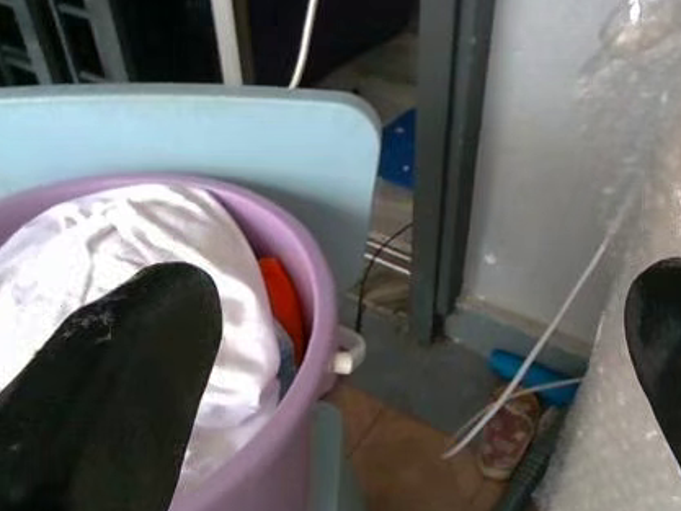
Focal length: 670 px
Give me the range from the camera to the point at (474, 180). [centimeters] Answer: 101
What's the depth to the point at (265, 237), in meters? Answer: 0.52
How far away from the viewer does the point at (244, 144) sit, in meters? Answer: 0.56
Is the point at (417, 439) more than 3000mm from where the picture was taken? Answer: No
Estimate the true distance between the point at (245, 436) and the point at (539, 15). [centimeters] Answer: 68
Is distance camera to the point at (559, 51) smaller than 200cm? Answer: Yes
